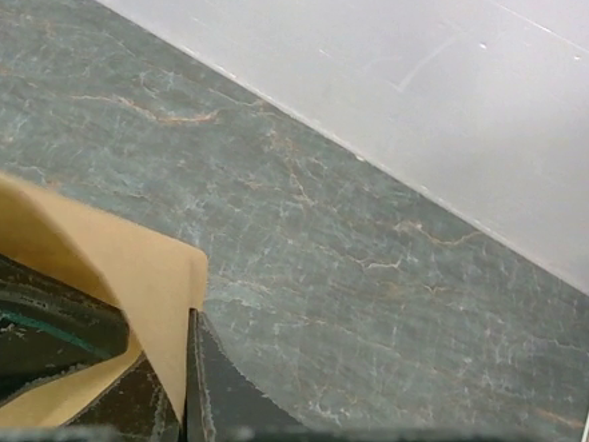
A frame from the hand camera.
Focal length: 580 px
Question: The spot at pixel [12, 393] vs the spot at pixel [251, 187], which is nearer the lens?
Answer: spot at pixel [12, 393]

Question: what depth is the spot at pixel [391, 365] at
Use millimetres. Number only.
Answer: 602

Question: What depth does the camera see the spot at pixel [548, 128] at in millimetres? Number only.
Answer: 610

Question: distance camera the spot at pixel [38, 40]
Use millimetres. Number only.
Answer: 707

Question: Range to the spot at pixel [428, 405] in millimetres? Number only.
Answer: 589

